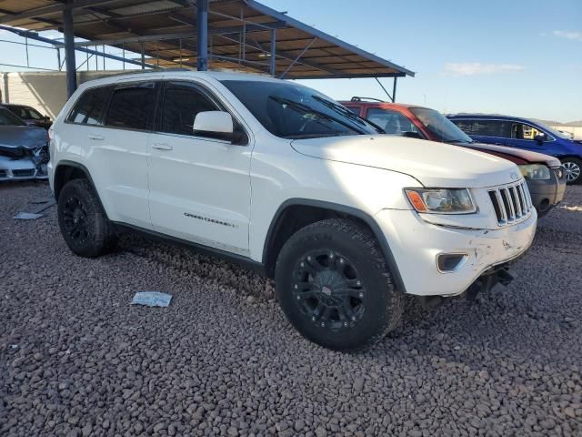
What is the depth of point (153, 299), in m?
3.871
